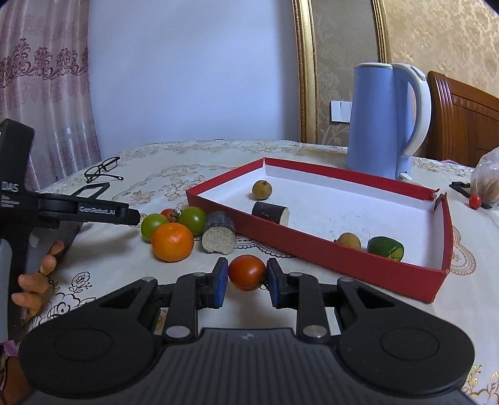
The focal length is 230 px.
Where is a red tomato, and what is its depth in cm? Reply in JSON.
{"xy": [246, 272], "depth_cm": 13.0}
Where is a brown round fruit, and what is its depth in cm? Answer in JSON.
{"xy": [262, 190], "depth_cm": 33.1}
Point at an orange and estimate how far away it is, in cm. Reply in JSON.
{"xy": [172, 242], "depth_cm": 22.0}
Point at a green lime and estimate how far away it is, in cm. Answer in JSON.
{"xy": [386, 247], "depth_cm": 17.8}
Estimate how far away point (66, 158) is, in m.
1.06
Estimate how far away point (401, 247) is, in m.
0.18
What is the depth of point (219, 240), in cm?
23.2
